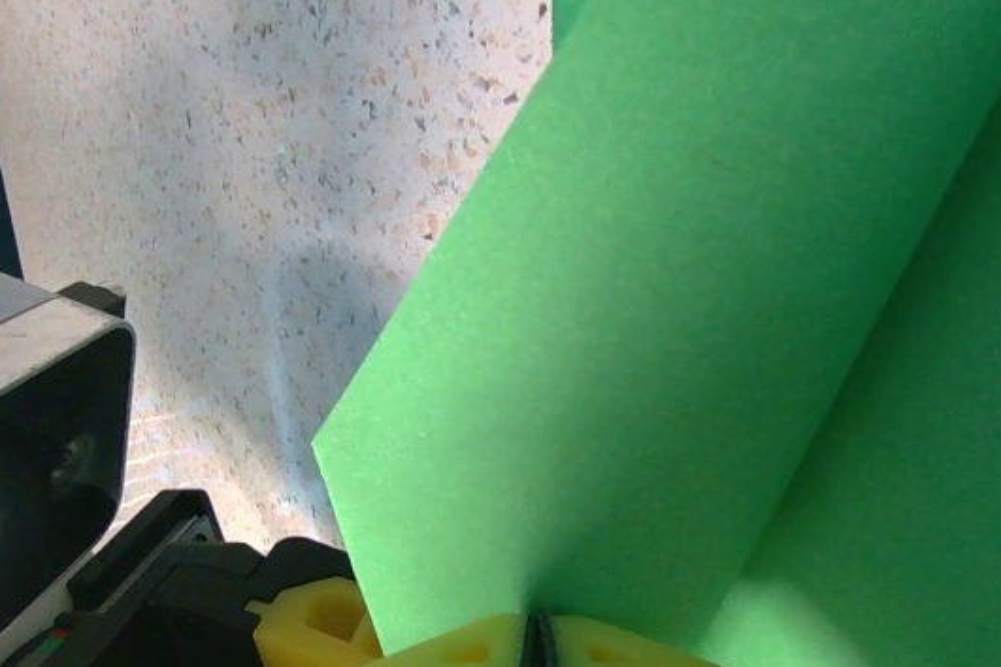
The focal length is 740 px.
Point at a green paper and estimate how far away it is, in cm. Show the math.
Pixel: (575, 424)
Edges: (499, 152), (857, 350)
Size in the image = sqrt((857 - 499)**2 + (350 - 152)**2) = 409 px
True size ~ 4.2 cm
Distance = focal length * true size / size in the image = 740 * 4.2 / 409 = 7.6 cm
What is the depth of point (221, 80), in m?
0.20
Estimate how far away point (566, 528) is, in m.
0.09
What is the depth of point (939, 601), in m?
0.08
